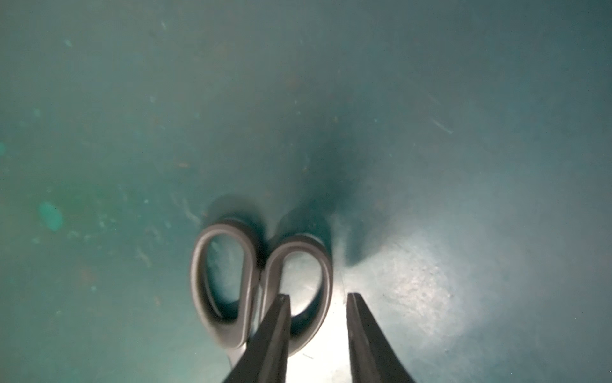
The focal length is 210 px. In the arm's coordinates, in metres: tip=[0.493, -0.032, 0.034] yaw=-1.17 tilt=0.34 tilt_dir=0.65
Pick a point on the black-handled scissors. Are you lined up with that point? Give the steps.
Black-handled scissors: at (230, 333)
Where the gripper would land: (318, 290)
Offset right in the image ≈ -0.047 m
Offset up in the image ≈ -0.023 m
Image right, in the arm's axes = (cos(yaw), sin(yaw)) = (cos(-1.17), sin(-1.17)) = (0.390, -0.921)
Image up, in the arm's axes = (-sin(yaw), cos(yaw)) = (0.921, 0.390)
Move = offset right × image right + offset up × image up = -0.047 × (0.390, -0.921) + (-0.023) × (0.921, 0.390) = (-0.040, 0.034) m
Goal = tip + move = (0.493, -0.032) + (-0.040, 0.034) = (0.453, 0.002) m
Distance to move = √((-0.040)² + 0.034²) = 0.052 m
Lined up (within 0.02 m)? 0.052 ≥ 0.02, so no
